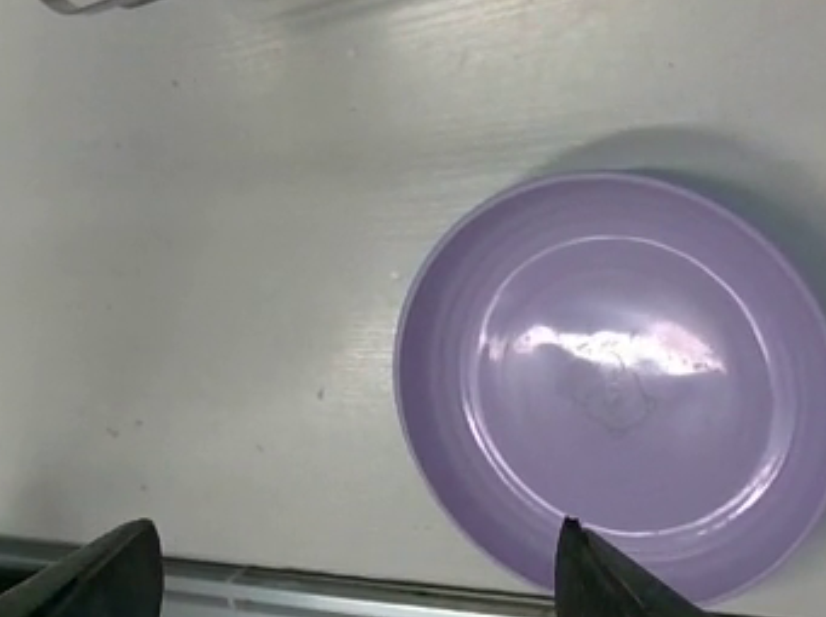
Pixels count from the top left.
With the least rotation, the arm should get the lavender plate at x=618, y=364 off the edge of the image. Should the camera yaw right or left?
left
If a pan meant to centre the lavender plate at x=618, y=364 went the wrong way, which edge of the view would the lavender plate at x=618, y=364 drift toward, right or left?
right
